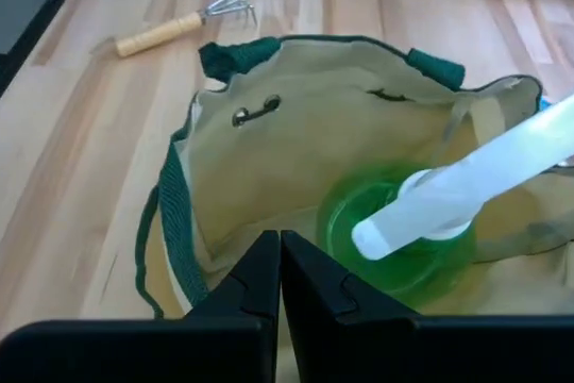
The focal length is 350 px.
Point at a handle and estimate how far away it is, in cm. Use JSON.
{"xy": [176, 27], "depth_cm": 36.1}
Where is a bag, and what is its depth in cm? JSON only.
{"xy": [333, 104], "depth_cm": 18.5}
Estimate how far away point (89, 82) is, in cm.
33.6
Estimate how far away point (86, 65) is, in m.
0.348
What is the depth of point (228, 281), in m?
0.072
